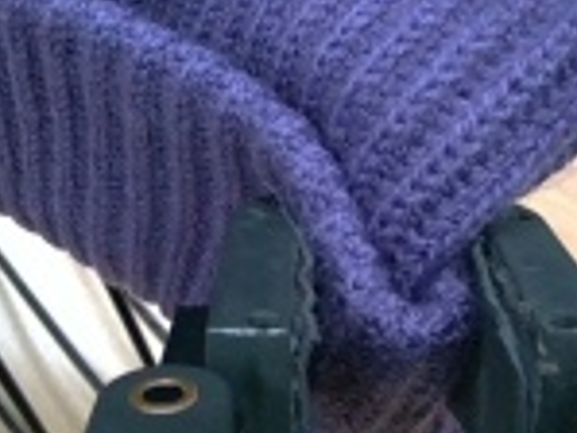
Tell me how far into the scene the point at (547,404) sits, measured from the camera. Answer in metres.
approx. 0.067 metres

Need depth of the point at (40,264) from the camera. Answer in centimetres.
approx. 33.5 centimetres

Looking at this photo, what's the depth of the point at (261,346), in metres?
approx. 0.066 metres

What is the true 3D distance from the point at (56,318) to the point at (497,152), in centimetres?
approx. 27.1 centimetres

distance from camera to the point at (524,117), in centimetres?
approx. 7.8 centimetres

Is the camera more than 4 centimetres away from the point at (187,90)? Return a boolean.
true

